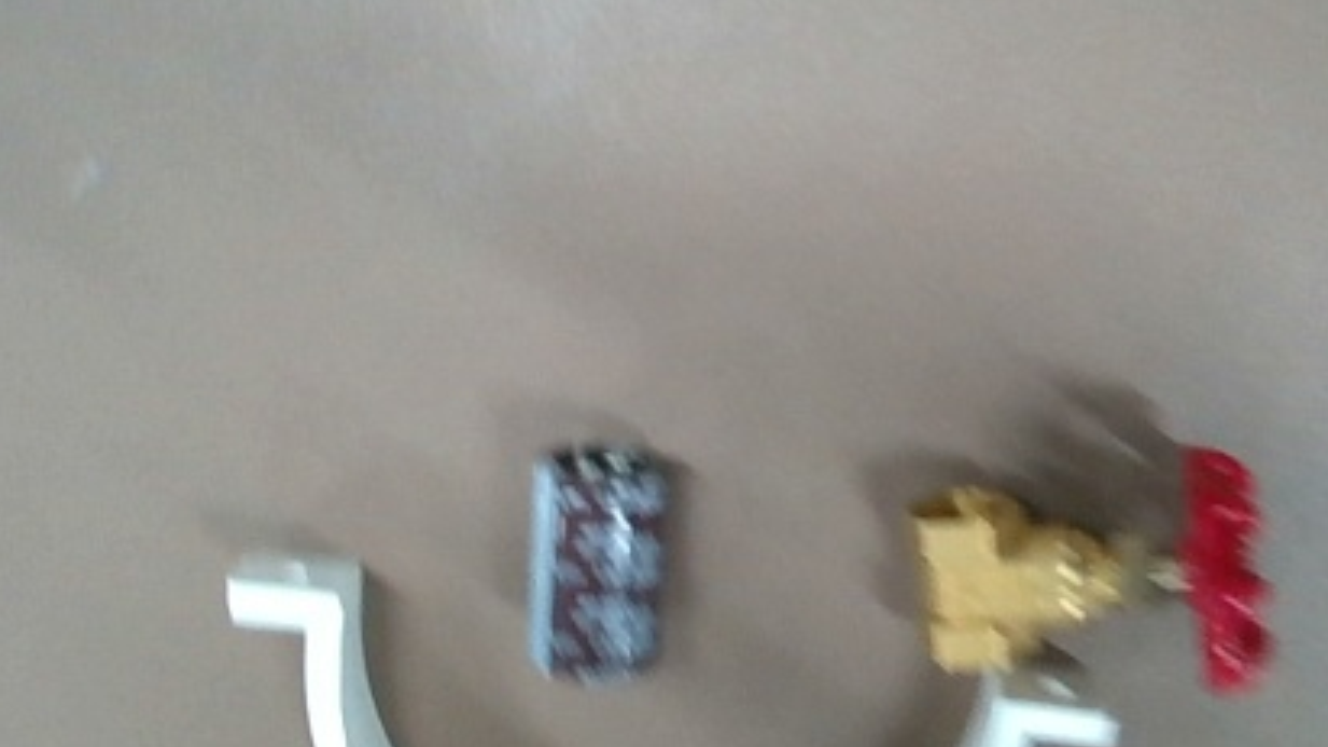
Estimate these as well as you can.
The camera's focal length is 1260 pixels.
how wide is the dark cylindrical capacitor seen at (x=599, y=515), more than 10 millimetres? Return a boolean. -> true
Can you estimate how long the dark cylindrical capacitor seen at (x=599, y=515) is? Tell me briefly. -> 50 millimetres or so.
